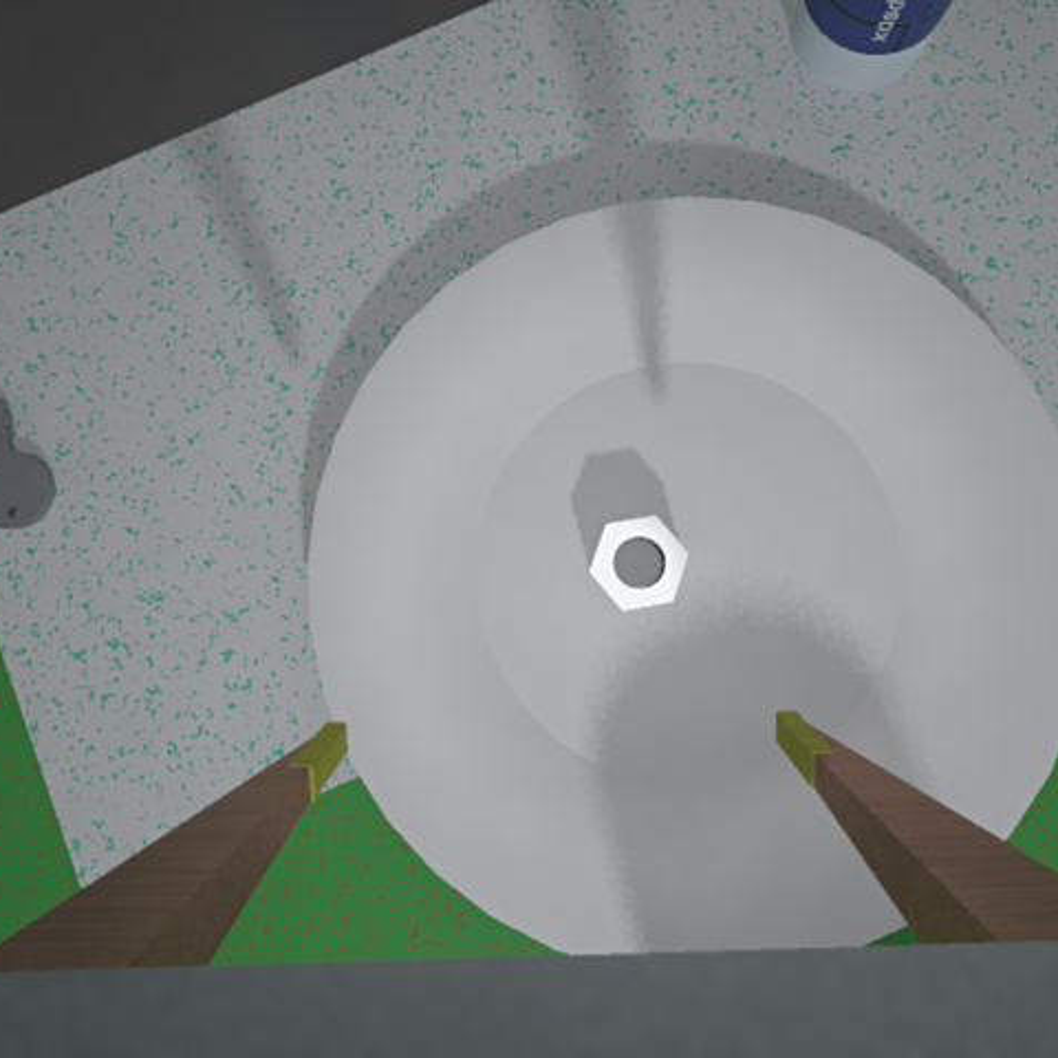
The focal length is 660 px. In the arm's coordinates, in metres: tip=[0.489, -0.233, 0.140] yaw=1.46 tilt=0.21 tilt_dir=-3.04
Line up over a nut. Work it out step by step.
Nut: at (666, 547)
Going straight down, the gripper lands at: (570, 692)
Offset right in the picture ≈ 0.030 m
Offset up in the picture ≈ 0.044 m
Picture right, in the arm's axes = (cos(yaw), sin(yaw)) = (cos(1.46), sin(1.46)) = (0.111, 0.994)
Picture up, in the arm's axes = (-sin(yaw), cos(yaw)) = (-0.994, 0.111)
Move = offset right · picture right + offset up · picture up = 0.030 · (0.111, 0.994) + 0.044 · (-0.994, 0.111) = (-0.040, 0.035) m
New position = tip + move = (0.489, -0.233) + (-0.040, 0.035) = (0.449, -0.198) m
Distance to move = √((-0.040)² + 0.035²) = 0.053 m
Lined up before moving (within 0.02 m)? 0.053 ≥ 0.02, so no
